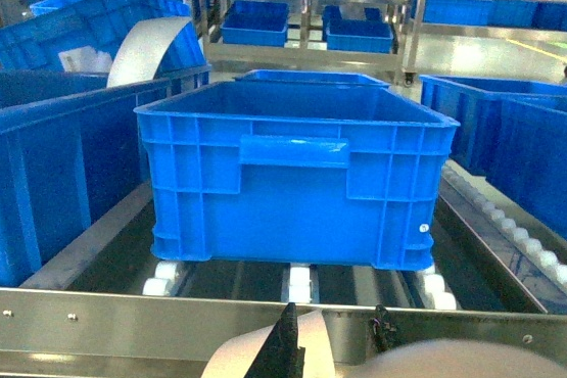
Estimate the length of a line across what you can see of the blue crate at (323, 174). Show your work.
True size ≈ 29.1 cm
Endpoints: (150, 167), (439, 180)
Size in pixels = √((439 - 150)² + (180 - 167)²) = 289 px
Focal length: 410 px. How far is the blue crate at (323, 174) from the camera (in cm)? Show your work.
Depth = focal length × true size / size in pixels = 410 × 29.1 / 289 = 41.3 cm
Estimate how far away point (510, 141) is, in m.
0.724
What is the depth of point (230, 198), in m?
0.420
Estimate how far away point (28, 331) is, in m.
0.375
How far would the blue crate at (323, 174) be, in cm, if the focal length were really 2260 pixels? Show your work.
Depth = focal length × true size / size in pixels = 2260 × 29.1 / 289 = 227.6 cm
